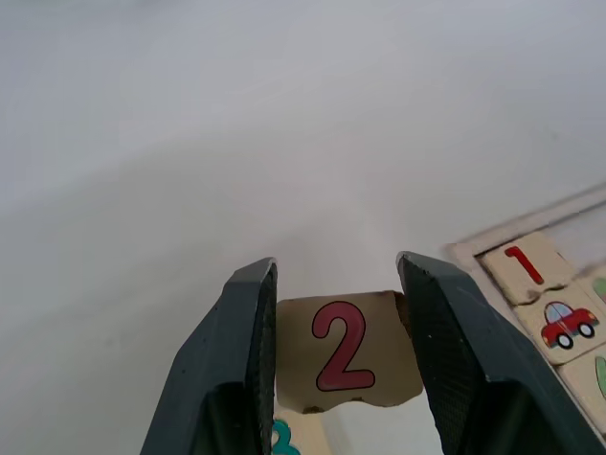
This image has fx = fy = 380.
**What's the range from the camera to pixel (479, 301)?**
Maybe 69 mm.

**Say the depth of pixel (282, 306).**
I'd estimate 95 mm.

**the depth at pixel (234, 307)?**
Maybe 70 mm.

**depth of pixel (537, 258)**
About 175 mm.

